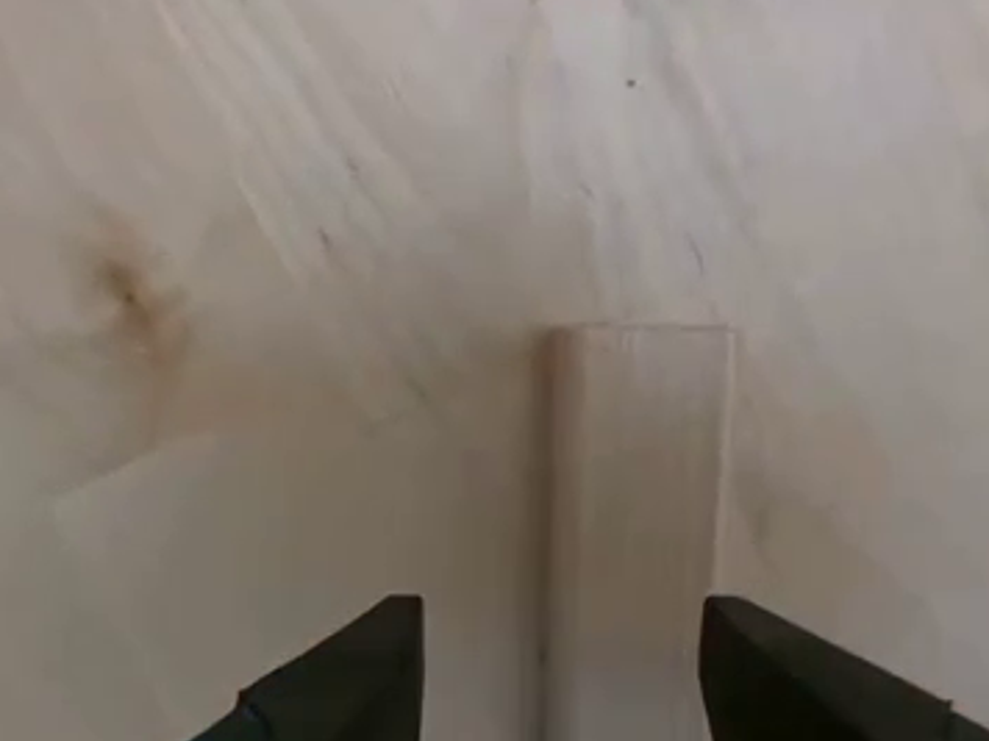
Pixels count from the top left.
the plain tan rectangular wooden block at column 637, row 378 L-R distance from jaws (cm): right 1.1
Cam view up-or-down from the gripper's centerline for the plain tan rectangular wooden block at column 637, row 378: up
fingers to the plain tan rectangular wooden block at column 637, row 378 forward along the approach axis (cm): 2.6
